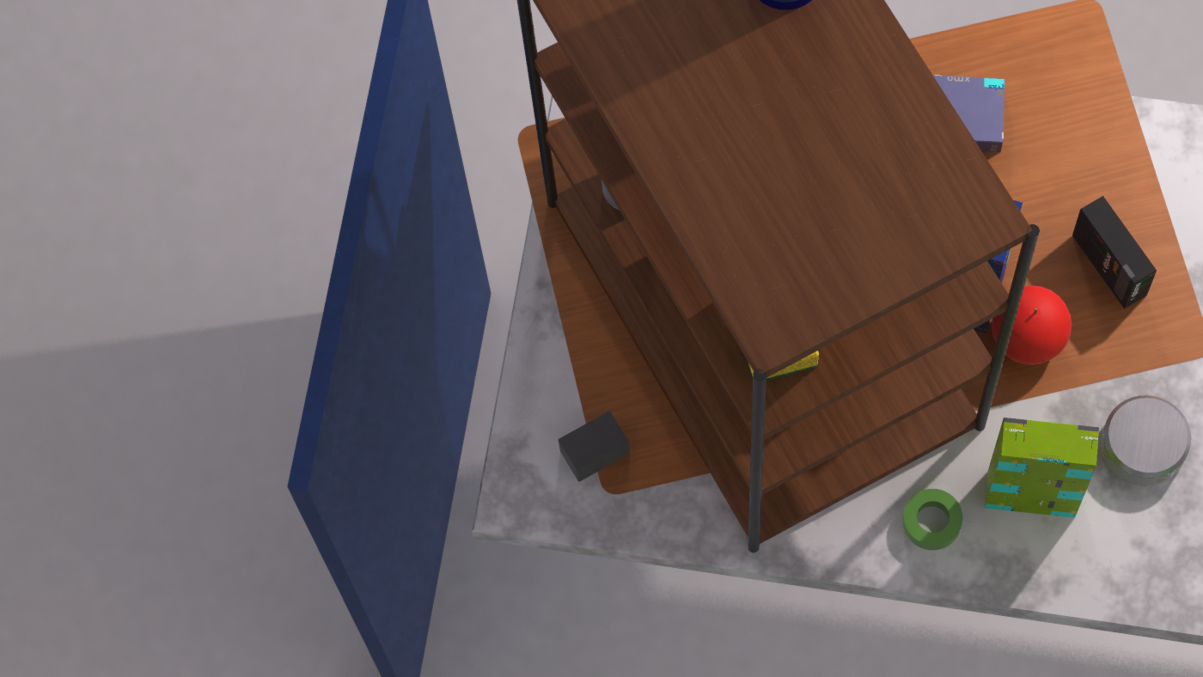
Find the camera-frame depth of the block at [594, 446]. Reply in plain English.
The scene depth at the block at [594, 446] is 2.85 metres.

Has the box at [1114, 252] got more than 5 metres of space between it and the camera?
no

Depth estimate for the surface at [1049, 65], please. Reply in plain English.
The camera is separated from the surface at [1049, 65] by 3.01 metres.

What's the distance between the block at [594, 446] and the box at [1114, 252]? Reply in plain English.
distance from the block at [594, 446] to the box at [1114, 252] is roughly 0.55 metres

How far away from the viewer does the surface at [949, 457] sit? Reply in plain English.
The camera is separated from the surface at [949, 457] by 2.87 metres.

